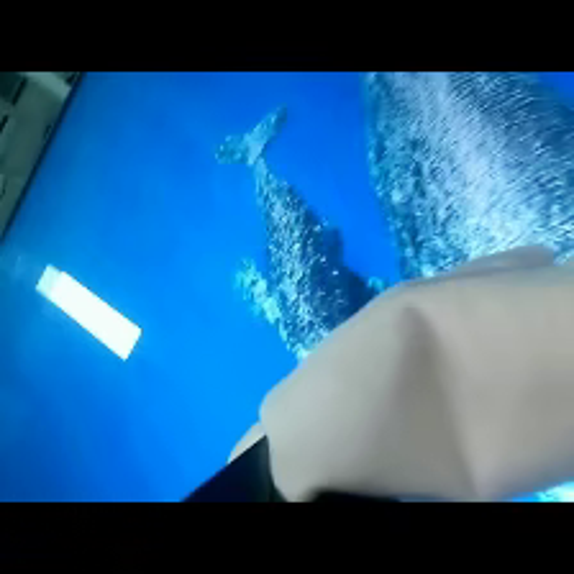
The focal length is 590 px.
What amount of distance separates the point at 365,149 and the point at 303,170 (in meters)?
0.063

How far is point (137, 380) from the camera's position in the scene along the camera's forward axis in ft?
1.991

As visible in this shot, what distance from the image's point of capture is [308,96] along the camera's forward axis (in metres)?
0.555

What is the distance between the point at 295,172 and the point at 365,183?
0.079 metres

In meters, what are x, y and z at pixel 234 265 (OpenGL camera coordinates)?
(-0.014, 0.052, -0.558)

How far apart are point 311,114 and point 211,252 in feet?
0.528

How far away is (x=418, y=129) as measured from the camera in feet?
1.503

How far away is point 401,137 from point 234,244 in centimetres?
18.2

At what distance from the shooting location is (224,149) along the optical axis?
61.4cm

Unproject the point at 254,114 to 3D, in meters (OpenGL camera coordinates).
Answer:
(0.006, 0.209, -0.597)

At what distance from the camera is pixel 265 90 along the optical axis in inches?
23.50

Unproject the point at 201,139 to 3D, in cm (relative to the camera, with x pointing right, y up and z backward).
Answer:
(-5.2, 19.7, -64.3)

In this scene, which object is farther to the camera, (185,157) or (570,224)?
(185,157)

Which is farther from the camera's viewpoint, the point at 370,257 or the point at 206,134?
the point at 206,134

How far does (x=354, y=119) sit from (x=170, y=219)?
230 mm

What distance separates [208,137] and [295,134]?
12.3 centimetres

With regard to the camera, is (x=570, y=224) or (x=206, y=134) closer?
(x=570, y=224)

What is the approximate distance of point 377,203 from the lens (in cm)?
46.9

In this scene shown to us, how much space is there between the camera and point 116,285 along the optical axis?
26.49 inches

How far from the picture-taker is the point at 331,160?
1.686ft

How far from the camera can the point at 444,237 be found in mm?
419
